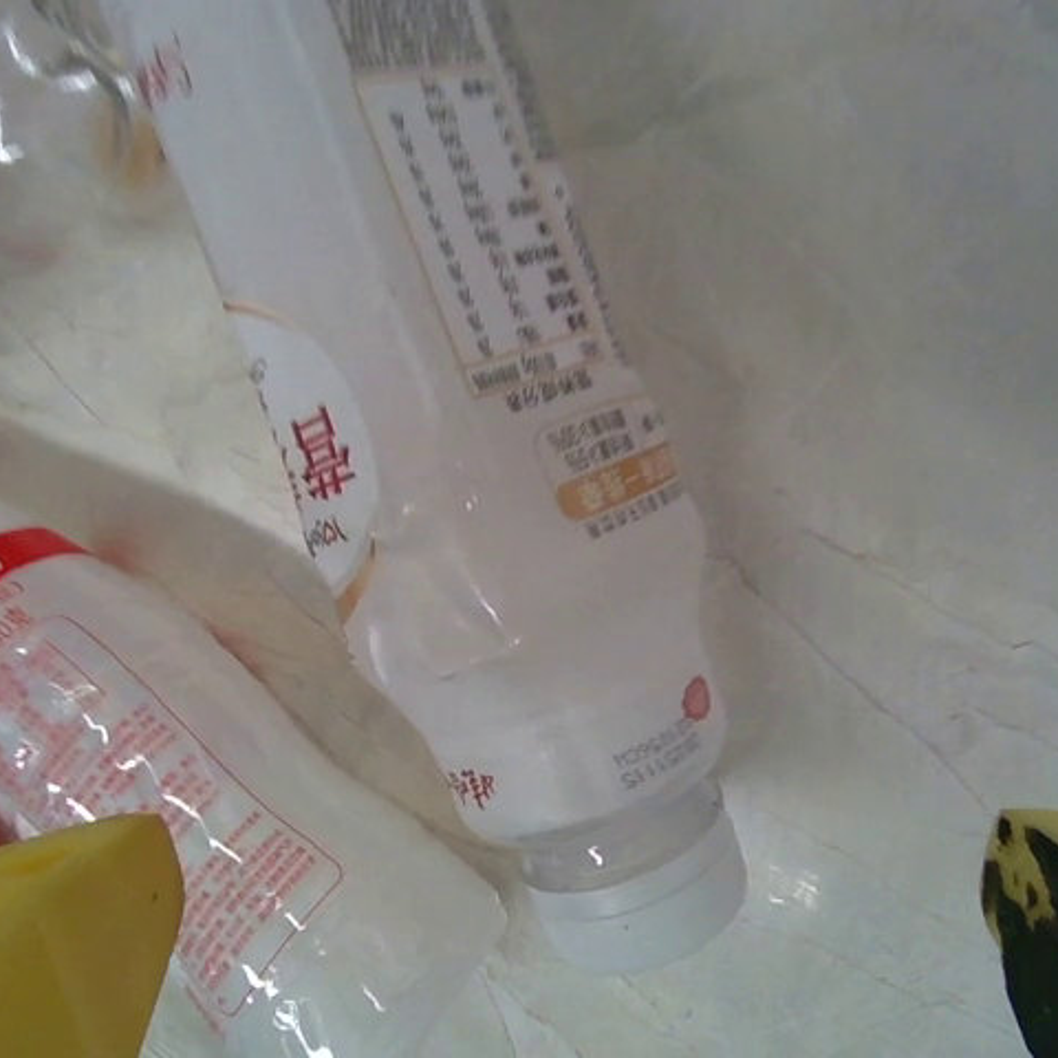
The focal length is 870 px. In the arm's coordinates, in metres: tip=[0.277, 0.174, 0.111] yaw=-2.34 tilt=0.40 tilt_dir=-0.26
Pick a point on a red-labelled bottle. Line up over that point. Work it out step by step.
Red-labelled bottle: at (91, 706)
Going straight down, the gripper lands at: (634, 723)
Offset right in the image ≈ -0.109 m
Offset up in the image ≈ -0.007 m
Image right, in the arm's axes = (cos(yaw), sin(yaw)) = (cos(-2.34), sin(-2.34)) = (-0.696, -0.718)
Image up, in the arm's axes = (-sin(yaw), cos(yaw)) = (0.718, -0.696)
Move = offset right × image right + offset up × image up = -0.109 × (-0.696, -0.718) + (-0.007) × (0.718, -0.696) = (0.071, 0.083) m
Target = tip + move = (0.277, 0.174) + (0.071, 0.083) = (0.348, 0.257) m
Distance to move = √(0.071² + 0.083²) = 0.109 m
Lined up already (within 0.02 m)? 0.109 ≥ 0.02, so no
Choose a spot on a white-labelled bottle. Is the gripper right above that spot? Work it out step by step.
White-labelled bottle: at (510, 508)
Going straight down, the gripper lands at: (634, 723)
Offset right in the image ≈ -0.018 m
Offset up in the image ≈ 0.034 m
Image right, in the arm's axes = (cos(yaw), sin(yaw)) = (cos(-2.34), sin(-2.34)) = (-0.696, -0.718)
Image up, in the arm's axes = (-sin(yaw), cos(yaw)) = (0.718, -0.696)
Move = offset right × image right + offset up × image up = -0.018 × (-0.696, -0.718) + 0.034 × (0.718, -0.696) = (0.037, -0.011) m
Target = tip + move = (0.277, 0.174) + (0.037, -0.011) = (0.314, 0.163) m
Distance to move = √(0.037² + (-0.011)²) = 0.039 m
Lined up (within 0.02 m)? 0.039 ≥ 0.02, so no
